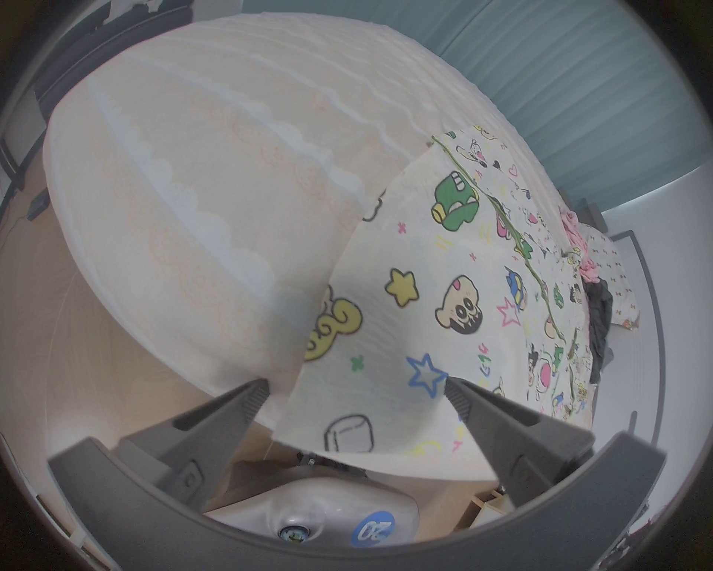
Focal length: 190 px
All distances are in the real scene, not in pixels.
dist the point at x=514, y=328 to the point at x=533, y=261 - 14.7 centimeters
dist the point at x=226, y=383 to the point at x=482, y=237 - 20.5 centimeters
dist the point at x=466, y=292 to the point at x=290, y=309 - 11.5 centimeters
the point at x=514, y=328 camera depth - 12.9 centimeters
